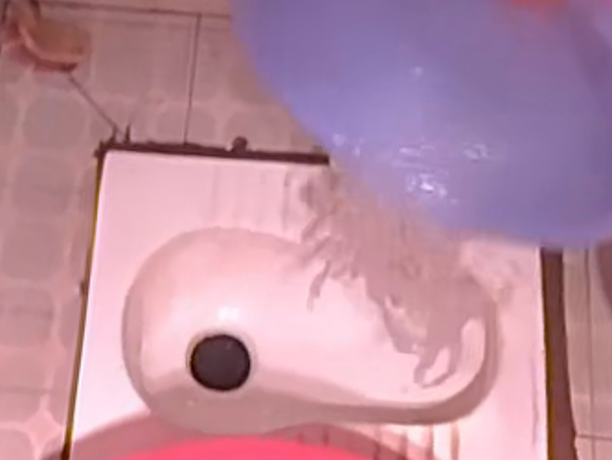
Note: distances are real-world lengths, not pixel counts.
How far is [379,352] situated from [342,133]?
469mm

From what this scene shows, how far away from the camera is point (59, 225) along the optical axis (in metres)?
1.251

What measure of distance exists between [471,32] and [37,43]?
60.7 centimetres

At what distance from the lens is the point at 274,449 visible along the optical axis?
1026mm

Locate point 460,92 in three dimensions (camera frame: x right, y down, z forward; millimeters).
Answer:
(126, -113, 893)

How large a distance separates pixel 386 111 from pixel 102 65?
1.673 ft

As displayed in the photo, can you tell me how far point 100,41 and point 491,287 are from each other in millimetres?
548

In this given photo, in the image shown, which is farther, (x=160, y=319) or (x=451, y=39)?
(x=160, y=319)

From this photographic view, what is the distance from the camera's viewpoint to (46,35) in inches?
50.55

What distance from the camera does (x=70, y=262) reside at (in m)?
1.242

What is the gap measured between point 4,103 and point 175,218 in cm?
24.7

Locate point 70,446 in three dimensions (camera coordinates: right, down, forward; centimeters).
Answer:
(-25.9, 23.7, 118.4)

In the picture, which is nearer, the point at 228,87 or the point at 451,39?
the point at 451,39

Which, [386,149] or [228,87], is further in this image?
[228,87]

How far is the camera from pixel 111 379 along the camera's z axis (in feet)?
3.990

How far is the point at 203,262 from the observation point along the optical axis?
4.361 ft

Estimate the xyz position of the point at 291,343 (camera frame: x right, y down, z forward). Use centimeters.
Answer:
(-1.9, 14.1, 135.5)

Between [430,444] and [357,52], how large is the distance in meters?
0.502

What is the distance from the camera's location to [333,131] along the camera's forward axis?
915 mm

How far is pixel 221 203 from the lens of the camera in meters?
1.272

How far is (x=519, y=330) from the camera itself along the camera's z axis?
4.035 ft
